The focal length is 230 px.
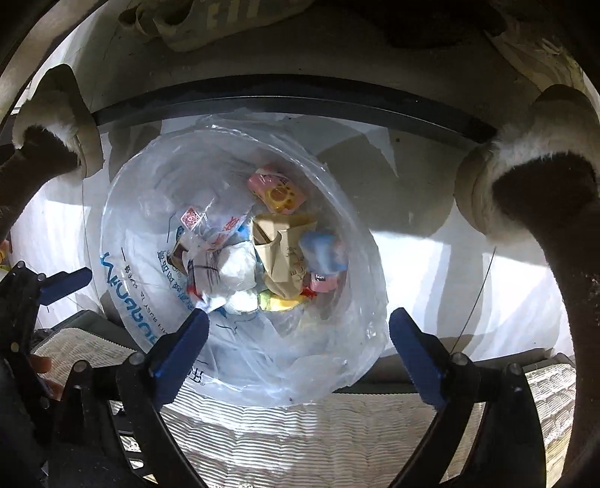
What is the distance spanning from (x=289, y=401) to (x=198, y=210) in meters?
0.207

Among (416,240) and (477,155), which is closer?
(477,155)

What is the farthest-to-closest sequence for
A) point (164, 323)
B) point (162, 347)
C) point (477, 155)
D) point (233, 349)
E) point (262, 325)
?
point (262, 325)
point (233, 349)
point (164, 323)
point (477, 155)
point (162, 347)

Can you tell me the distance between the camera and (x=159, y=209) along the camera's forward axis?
20.3 cm

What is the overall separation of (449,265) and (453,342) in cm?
15.9

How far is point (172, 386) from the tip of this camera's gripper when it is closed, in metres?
0.080

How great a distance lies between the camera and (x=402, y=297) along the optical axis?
0.972 ft

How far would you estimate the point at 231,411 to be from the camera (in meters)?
0.223

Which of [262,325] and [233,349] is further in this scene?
[262,325]

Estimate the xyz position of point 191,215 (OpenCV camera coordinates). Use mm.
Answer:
(-113, -36, 226)

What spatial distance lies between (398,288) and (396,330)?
212 mm

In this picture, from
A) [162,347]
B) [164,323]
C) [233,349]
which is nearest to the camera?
[162,347]

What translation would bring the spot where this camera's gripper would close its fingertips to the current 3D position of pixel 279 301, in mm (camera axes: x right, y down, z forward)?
(-23, 28, 153)

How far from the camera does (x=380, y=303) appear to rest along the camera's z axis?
0.126m

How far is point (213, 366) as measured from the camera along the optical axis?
0.214 m

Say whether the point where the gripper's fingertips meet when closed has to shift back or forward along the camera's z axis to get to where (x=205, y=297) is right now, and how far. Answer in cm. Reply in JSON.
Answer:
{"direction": "forward", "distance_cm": 9.4}

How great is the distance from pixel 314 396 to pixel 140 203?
8.73 inches

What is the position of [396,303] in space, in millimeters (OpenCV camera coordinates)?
(142, 76, 300)

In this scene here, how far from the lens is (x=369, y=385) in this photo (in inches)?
12.62

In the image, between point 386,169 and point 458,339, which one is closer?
point 386,169

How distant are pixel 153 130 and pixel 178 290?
0.821 ft

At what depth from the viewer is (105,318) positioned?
432 millimetres

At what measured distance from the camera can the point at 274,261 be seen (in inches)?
9.18

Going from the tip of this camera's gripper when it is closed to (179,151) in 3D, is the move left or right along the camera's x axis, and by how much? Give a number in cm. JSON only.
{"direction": "left", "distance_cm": 8.8}

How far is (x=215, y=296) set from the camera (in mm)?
233

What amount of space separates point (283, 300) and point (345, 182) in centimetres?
16.2

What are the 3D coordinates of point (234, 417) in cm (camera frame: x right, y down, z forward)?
(-7.5, 20.3, 21.6)
